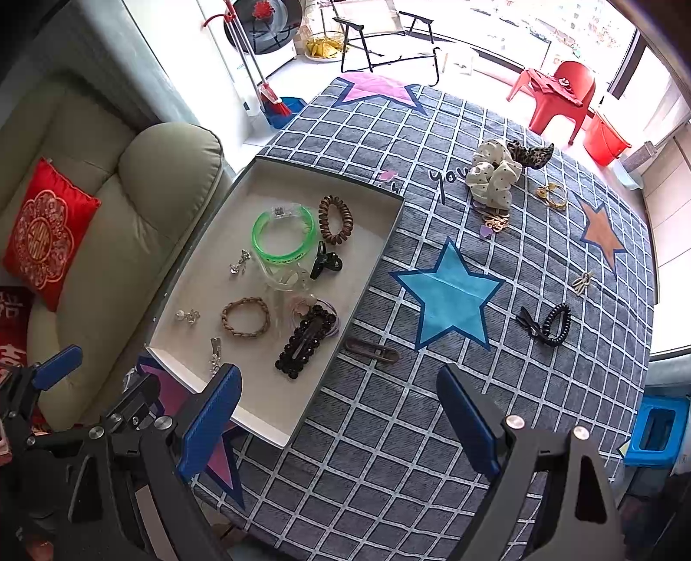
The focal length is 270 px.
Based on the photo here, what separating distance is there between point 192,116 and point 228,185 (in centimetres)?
46.1

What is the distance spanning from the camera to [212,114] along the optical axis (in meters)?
0.867

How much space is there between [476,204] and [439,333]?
0.178m

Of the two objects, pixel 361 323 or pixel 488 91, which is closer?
pixel 361 323

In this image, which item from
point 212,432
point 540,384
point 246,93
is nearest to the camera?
point 212,432

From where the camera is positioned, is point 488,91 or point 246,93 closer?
point 246,93

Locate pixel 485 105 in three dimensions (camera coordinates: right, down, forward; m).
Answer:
(0.820, -1.037, 1.156)

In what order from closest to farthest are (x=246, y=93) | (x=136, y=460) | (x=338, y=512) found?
(x=136, y=460) → (x=338, y=512) → (x=246, y=93)

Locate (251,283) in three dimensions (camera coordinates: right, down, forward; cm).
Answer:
(-10.9, 0.3, 30.0)

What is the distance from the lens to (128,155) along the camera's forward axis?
0.543 m

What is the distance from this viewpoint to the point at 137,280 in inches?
18.63

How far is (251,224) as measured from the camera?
0.326 meters

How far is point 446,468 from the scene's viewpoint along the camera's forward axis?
8.71 inches

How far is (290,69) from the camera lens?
4.580 feet

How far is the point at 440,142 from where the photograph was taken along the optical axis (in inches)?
14.06

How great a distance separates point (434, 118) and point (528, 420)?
1.542 feet

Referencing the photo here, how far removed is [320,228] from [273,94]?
3.634 ft

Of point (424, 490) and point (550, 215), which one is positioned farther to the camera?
point (550, 215)

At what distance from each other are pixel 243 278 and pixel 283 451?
204 mm

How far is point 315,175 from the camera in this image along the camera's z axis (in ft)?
1.041

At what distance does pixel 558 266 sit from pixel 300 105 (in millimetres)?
1419

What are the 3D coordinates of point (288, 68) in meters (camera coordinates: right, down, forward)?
(-0.381, -1.491, 1.403)

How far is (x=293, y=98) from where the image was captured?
1.214m
